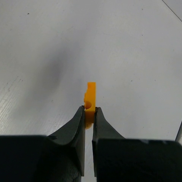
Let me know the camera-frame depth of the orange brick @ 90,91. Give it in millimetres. 148 millimeters, roughly.
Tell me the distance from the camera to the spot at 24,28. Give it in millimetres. 232 millimeters, roughly.
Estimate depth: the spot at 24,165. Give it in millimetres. It's about 31 millimeters away.
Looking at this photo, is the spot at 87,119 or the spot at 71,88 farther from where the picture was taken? It would be the spot at 71,88.
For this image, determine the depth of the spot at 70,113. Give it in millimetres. 261 millimeters, roughly.
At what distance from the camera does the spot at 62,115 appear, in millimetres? About 256 millimeters from the camera.
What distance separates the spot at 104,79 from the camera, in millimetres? The spot at 104,79 sits about 287 millimeters away.
